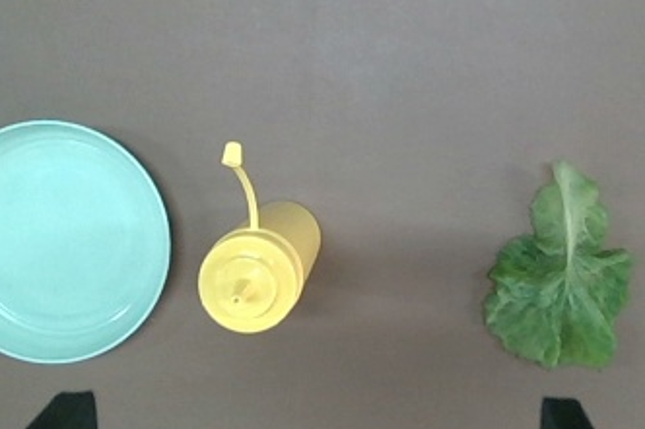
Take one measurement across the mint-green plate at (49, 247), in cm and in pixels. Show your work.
Actual size ≈ 19.7 cm
Edge pixels: (49, 121), (49, 362)
Apparent size = 362 − 121 = 241 px
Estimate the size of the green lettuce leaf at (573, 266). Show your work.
Actual size ≈ 13.7 cm
Edge pixels: (528, 358), (603, 209)
Apparent size = √((603 − 528)² + (358 − 209)²) = 167 px
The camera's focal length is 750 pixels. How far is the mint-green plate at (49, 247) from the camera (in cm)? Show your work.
Distance = focal length × actual size ÷ apparent size = 750 × 19.7 ÷ 241 = 61.3 cm
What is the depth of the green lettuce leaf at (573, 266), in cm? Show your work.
Distance = focal length × actual size ÷ apparent size = 750 × 13.7 ÷ 167 = 61.5 cm
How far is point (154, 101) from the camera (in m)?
0.62
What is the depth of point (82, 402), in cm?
14.3
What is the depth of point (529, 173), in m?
0.62
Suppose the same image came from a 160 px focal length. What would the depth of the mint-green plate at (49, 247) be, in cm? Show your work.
Distance = focal length × actual size ÷ apparent size = 160 × 19.7 ÷ 241 = 13.1 cm
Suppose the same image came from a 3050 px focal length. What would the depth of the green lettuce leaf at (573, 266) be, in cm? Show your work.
Distance = focal length × actual size ÷ apparent size = 3050 × 13.7 ÷ 167 = 250.2 cm
